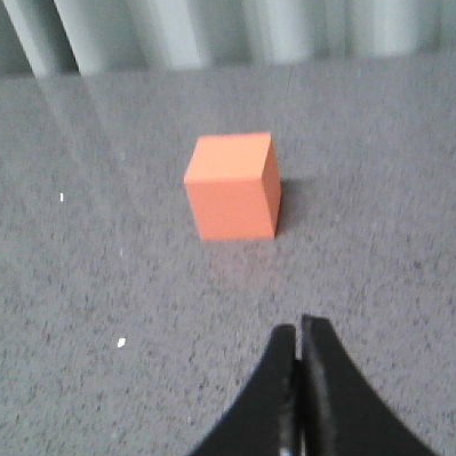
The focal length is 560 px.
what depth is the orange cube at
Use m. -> 0.412
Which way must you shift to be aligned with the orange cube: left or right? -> left
